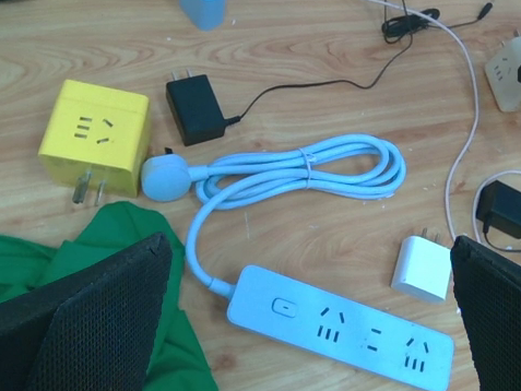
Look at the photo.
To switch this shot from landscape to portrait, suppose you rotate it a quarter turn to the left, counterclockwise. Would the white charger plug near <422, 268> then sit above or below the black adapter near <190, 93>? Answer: above
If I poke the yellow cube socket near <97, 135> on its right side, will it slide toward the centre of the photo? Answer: no
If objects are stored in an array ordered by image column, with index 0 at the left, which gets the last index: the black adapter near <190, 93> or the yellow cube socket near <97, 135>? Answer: the black adapter
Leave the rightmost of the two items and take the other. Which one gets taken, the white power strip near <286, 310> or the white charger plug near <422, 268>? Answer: the white power strip
